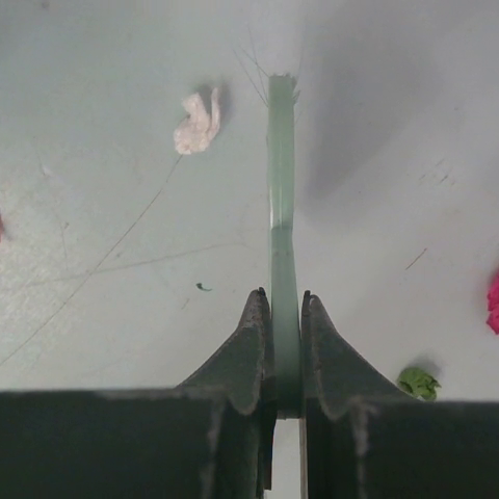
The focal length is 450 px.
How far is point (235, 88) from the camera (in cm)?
29.7
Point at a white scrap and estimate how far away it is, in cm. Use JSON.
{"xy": [198, 129], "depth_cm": 29.9}
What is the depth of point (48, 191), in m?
0.289
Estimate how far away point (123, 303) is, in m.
0.328
